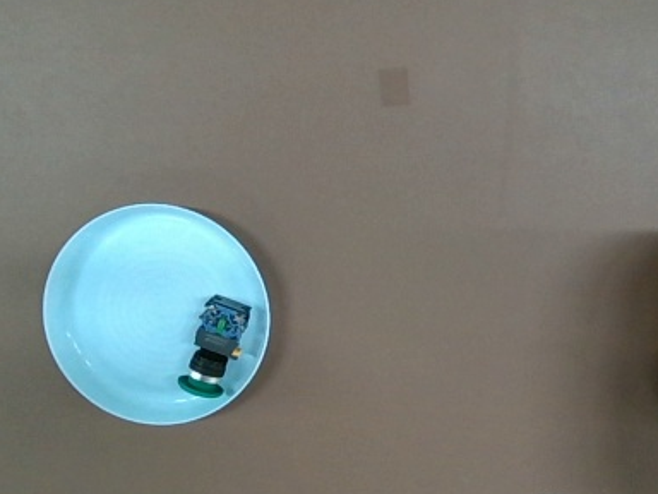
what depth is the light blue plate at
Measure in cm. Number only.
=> 55.3
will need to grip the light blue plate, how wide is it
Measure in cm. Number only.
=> 18.3
